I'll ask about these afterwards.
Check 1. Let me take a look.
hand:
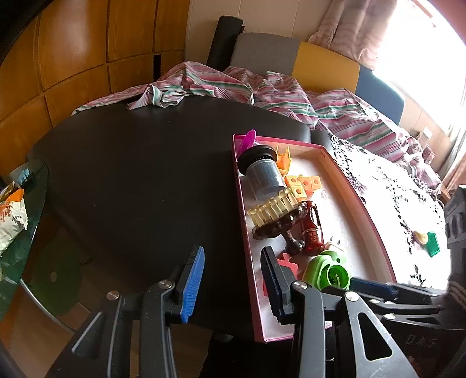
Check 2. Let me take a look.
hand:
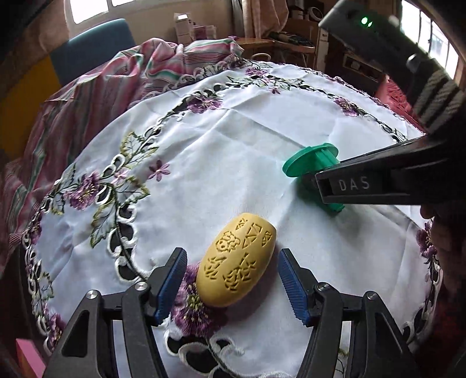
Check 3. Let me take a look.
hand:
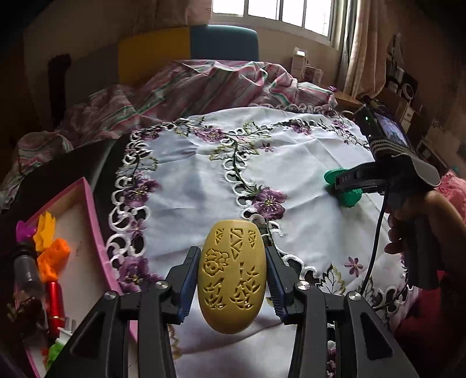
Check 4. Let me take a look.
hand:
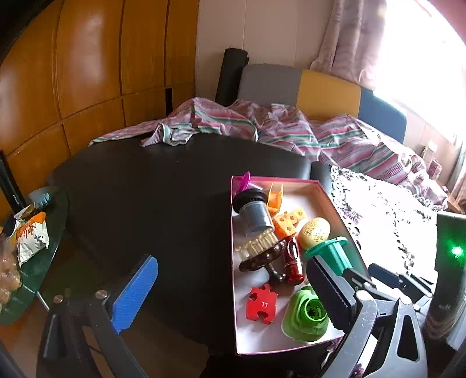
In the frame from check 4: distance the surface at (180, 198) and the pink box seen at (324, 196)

About 0.283m

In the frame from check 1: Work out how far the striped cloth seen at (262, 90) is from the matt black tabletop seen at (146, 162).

About 0.613m

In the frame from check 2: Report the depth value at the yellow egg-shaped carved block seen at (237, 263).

About 0.110m

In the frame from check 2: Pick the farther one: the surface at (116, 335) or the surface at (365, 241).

The surface at (365, 241)

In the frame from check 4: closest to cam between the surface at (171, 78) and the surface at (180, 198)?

The surface at (180, 198)

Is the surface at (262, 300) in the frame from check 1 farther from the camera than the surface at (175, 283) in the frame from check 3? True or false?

True

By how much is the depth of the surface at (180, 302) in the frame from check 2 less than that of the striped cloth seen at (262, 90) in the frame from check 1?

0.518m

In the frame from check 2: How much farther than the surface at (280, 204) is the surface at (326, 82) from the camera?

About 0.173m

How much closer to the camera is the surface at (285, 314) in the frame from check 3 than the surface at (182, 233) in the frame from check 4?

0.208m

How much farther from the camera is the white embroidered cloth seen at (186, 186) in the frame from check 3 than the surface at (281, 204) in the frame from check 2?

0.092m

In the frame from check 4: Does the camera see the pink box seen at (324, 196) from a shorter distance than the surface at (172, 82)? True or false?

True

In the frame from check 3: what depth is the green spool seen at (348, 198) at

About 0.237m

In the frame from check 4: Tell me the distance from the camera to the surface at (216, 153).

About 0.494m

